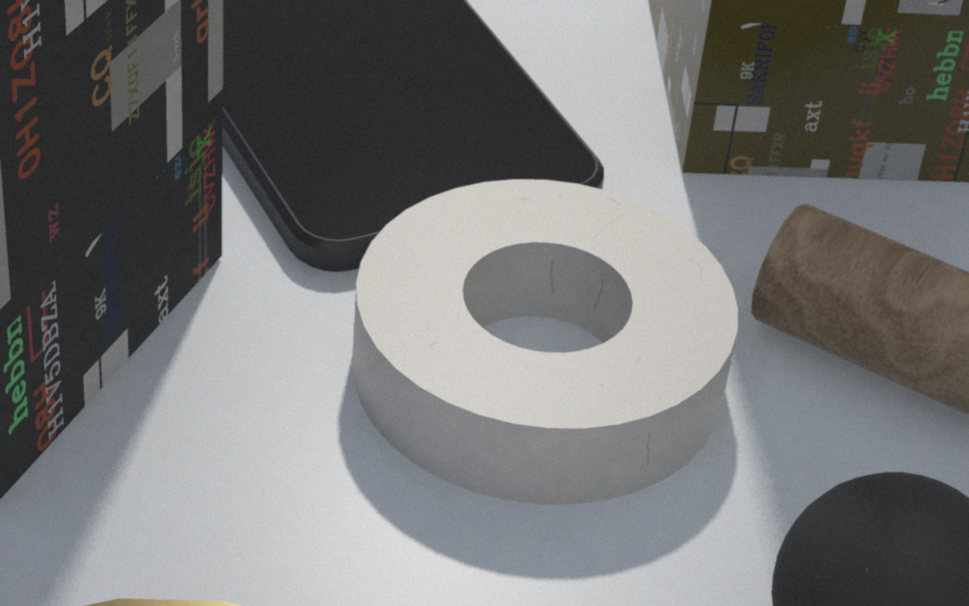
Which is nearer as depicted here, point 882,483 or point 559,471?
point 882,483

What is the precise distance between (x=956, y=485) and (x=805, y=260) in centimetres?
5.1

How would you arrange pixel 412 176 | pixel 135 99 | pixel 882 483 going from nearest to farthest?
1. pixel 882 483
2. pixel 135 99
3. pixel 412 176

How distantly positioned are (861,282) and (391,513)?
100 mm

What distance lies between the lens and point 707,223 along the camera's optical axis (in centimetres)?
47.0

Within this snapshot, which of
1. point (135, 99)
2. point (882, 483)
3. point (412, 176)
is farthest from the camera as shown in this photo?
point (412, 176)

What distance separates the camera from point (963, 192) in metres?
0.49

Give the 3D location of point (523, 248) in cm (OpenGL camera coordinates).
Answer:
(0.8, 1.1, -43.1)

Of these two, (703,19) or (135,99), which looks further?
(703,19)

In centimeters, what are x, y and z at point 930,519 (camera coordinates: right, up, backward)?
(7.0, -3.4, -35.2)

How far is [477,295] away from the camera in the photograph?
43.1 centimetres

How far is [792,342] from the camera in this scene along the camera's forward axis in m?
0.44

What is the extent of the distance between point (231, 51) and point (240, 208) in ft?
0.15

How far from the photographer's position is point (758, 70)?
466mm

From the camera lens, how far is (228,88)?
47.9 cm

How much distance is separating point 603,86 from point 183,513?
162 millimetres

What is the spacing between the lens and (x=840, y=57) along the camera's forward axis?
46.4cm

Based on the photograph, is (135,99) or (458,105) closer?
(135,99)

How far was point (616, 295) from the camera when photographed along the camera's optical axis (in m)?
0.43

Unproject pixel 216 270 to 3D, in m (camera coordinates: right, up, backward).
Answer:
(-0.054, 0.006, -0.446)

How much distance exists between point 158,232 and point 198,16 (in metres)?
0.04

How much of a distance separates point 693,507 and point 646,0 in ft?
0.56

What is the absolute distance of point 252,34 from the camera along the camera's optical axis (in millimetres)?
496
